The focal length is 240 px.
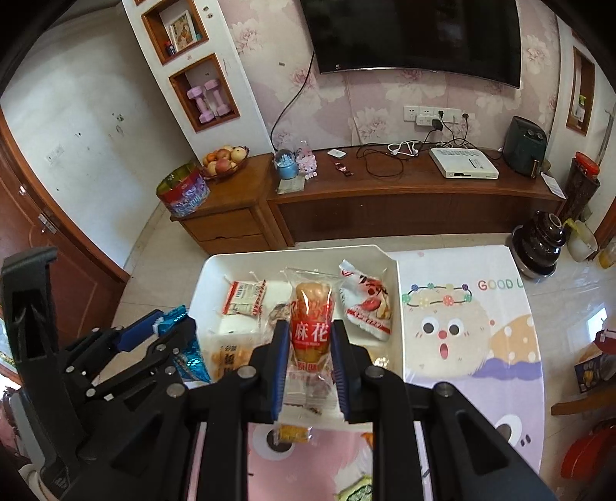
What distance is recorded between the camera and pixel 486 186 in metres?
0.836

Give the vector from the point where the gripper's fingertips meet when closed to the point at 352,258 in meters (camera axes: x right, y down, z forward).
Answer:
(0.065, -0.046, 0.223)

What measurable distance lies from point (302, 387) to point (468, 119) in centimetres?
146.2

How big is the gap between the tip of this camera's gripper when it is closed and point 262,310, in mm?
285

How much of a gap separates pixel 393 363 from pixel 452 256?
23.8cm

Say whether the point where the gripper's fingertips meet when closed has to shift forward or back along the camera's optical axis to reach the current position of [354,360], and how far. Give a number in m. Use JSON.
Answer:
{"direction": "back", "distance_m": 0.045}

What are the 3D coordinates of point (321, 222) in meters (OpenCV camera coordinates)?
(0.065, -0.219, 1.205)

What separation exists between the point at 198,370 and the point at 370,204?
1.029 metres

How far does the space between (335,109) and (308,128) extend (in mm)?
184

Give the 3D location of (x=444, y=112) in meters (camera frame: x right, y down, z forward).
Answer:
(0.718, -0.811, 0.904)

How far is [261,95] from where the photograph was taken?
0.966 m

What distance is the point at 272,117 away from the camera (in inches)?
42.63

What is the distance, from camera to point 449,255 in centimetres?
38.1

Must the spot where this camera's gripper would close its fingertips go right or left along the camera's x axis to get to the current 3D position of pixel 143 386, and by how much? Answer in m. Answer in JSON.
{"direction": "left", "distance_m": 0.092}

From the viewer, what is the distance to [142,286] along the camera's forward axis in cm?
151.7

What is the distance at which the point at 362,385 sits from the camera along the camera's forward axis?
0.074 metres

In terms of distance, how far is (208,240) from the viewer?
1183mm

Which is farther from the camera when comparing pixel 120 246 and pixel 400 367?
pixel 120 246

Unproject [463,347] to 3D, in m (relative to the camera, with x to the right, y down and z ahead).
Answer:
(0.238, 0.126, 0.291)

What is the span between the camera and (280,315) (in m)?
0.358

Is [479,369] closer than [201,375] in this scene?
No

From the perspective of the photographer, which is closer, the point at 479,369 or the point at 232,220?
the point at 479,369

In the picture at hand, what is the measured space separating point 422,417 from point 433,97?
1.345m

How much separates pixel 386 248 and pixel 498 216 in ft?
2.298

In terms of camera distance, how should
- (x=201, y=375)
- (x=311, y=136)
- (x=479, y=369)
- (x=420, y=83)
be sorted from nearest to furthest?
(x=201, y=375), (x=479, y=369), (x=420, y=83), (x=311, y=136)

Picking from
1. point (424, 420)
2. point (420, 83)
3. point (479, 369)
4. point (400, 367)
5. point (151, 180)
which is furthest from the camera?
point (151, 180)

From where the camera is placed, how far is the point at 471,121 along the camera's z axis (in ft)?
2.937
